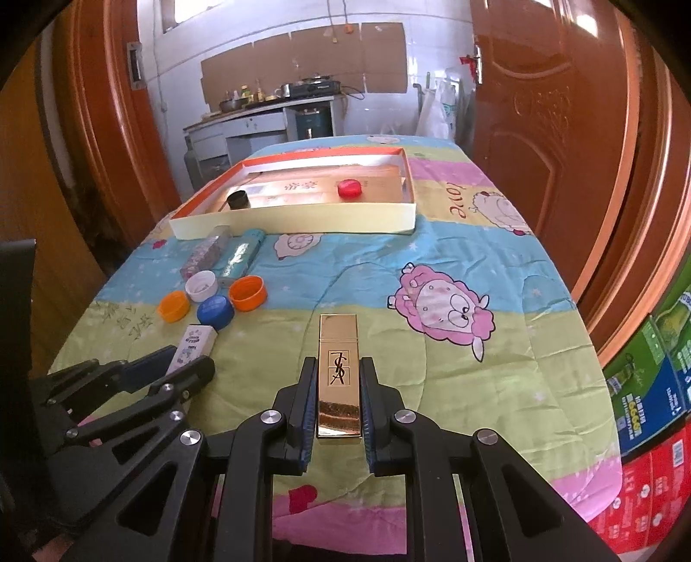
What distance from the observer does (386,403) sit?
0.09m

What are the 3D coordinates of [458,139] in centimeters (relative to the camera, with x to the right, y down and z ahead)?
(74.1, -98.8, 135.5)

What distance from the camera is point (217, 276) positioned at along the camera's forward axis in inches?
9.23

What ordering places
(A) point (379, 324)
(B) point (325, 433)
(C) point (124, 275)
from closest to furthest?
(B) point (325, 433) → (A) point (379, 324) → (C) point (124, 275)

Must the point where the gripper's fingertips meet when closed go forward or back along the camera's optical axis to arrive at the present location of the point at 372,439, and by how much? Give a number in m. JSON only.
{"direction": "back", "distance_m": 0.057}

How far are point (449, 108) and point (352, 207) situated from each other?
4.737ft

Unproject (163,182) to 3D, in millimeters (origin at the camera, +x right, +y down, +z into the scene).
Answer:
(-305, -196, 355)

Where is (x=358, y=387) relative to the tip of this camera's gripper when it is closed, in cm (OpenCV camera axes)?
(0.6, 0.0, -2.5)

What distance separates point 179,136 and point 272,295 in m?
2.90

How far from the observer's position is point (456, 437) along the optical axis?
0.07 metres

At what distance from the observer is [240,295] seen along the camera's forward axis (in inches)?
8.01

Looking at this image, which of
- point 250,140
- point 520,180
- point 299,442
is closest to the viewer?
point 299,442

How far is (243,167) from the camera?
1.439 ft

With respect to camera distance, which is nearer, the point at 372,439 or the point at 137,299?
the point at 372,439

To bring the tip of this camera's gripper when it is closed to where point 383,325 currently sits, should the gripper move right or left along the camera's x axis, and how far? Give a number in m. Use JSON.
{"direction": "right", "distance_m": 0.027}

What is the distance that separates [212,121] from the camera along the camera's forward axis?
1.47m

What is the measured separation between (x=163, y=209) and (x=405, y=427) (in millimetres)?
473

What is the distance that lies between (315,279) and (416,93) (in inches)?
85.91

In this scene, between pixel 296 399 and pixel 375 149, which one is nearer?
pixel 296 399

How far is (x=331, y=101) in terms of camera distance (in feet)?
4.48

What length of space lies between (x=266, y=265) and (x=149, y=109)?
0.38 metres

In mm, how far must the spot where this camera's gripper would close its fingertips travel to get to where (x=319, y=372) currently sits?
23

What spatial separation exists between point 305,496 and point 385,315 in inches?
4.93

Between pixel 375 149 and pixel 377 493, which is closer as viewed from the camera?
pixel 377 493

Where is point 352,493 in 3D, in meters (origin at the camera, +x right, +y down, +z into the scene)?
(0.006, 0.096, 0.103)

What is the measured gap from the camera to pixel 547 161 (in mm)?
450

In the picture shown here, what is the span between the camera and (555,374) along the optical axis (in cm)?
12.9
